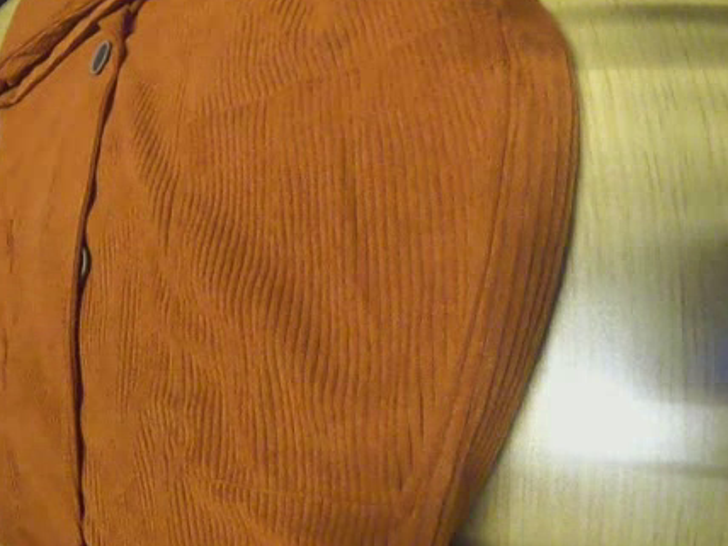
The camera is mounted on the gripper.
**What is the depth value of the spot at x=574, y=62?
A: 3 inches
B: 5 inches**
B

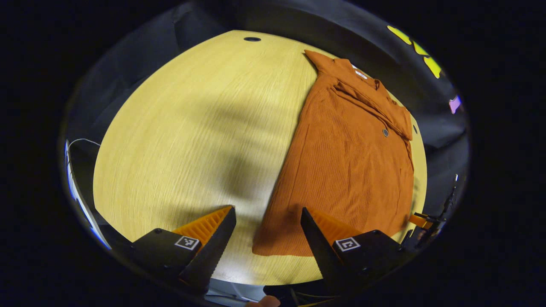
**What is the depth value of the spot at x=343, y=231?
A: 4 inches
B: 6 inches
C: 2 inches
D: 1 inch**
A

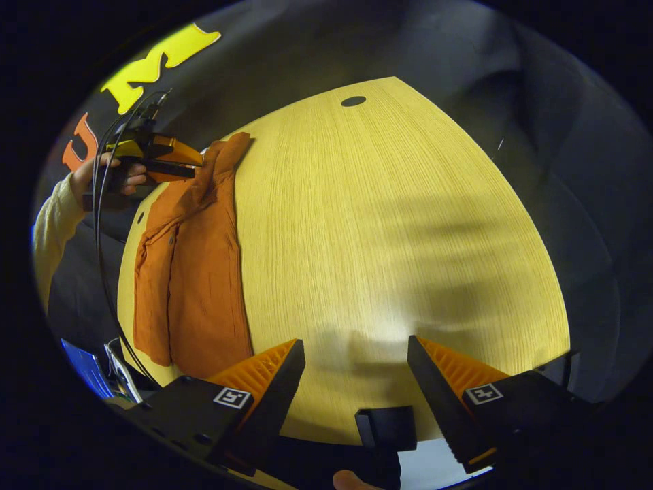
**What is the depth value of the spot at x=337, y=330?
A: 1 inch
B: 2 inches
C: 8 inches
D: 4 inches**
C

